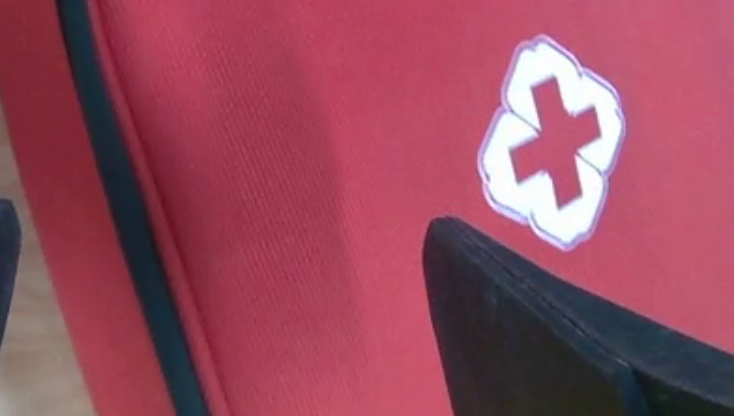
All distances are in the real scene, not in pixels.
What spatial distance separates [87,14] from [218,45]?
0.101 feet

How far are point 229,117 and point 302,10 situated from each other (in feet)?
0.111

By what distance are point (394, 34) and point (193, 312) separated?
0.088 meters

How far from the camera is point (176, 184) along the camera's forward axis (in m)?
0.174

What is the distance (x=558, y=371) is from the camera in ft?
0.315

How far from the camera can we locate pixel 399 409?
0.690 feet

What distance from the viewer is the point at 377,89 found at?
207 mm

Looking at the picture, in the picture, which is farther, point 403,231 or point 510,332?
point 403,231

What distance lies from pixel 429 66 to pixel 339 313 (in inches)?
2.72

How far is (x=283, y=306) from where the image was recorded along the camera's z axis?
19.0 centimetres

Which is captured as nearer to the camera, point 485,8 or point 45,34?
point 45,34

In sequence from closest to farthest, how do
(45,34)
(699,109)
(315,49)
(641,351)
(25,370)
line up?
(641,351), (45,34), (315,49), (25,370), (699,109)

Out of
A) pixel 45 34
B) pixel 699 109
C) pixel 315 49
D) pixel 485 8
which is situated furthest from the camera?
pixel 699 109

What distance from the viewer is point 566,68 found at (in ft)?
0.816

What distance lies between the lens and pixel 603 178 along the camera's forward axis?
259 mm

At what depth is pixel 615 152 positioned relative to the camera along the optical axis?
0.859ft

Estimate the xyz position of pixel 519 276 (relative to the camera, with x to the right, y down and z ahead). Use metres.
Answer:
(0.020, 0.009, 0.115)

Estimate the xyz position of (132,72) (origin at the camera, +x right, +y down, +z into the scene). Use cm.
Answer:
(-5.1, -2.9, 16.8)

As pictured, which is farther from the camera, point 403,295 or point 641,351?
point 403,295

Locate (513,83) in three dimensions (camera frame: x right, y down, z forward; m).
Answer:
(0.040, -0.035, 0.236)

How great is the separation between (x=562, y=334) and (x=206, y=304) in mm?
101

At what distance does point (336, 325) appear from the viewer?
199mm

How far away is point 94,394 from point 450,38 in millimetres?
155
